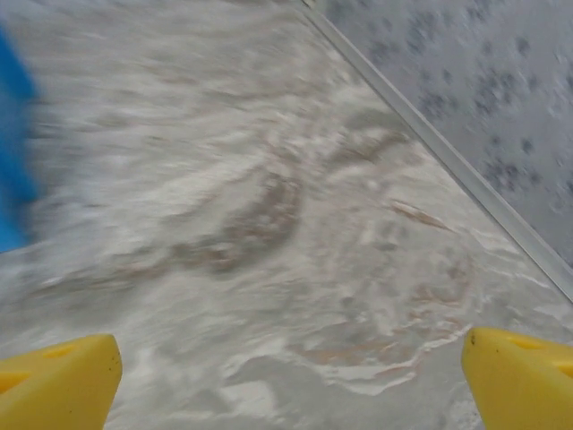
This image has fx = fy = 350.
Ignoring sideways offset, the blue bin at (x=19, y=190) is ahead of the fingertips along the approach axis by 182 mm.
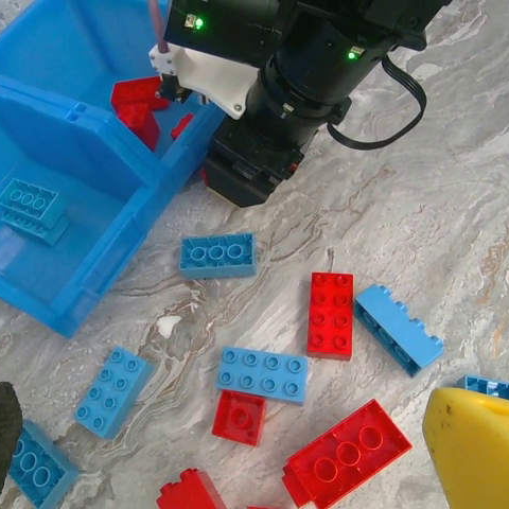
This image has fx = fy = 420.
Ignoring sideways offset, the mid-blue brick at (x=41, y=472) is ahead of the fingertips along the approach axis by 134 mm.
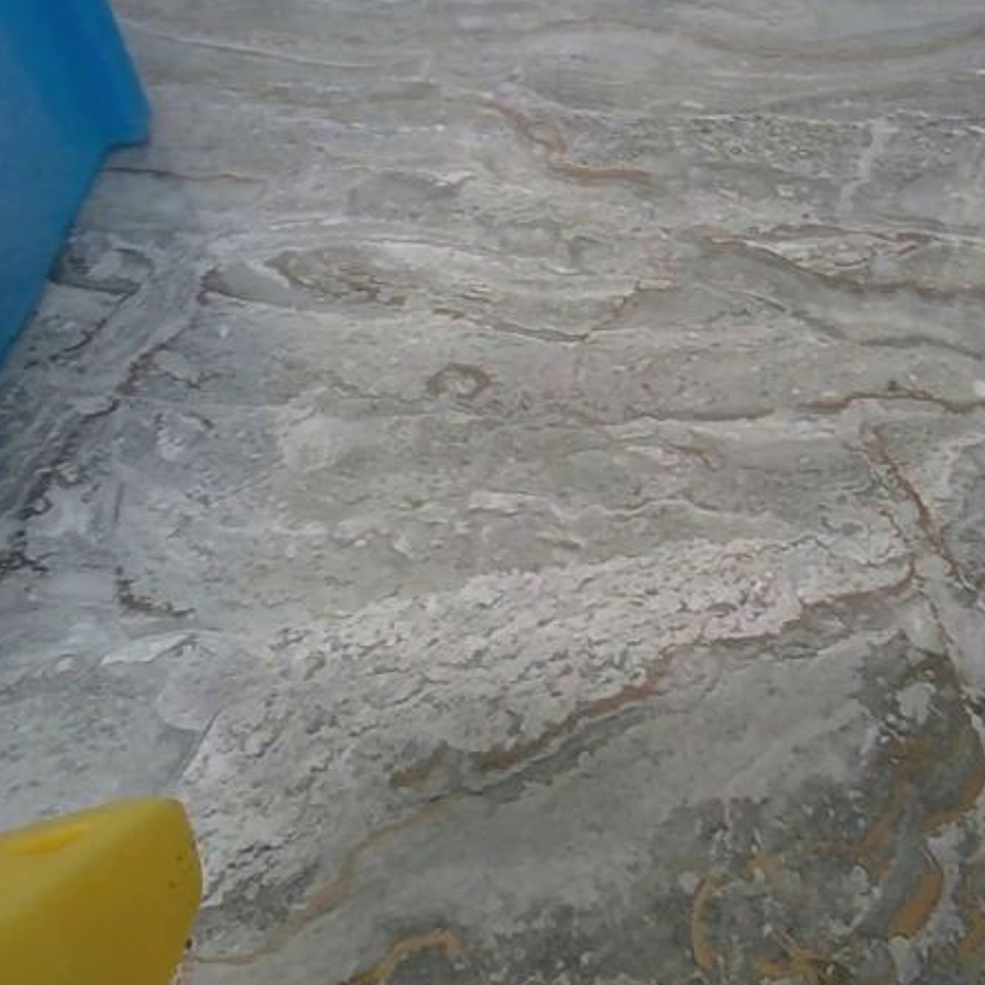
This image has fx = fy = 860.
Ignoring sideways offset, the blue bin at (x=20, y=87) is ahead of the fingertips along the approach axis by 165 mm.
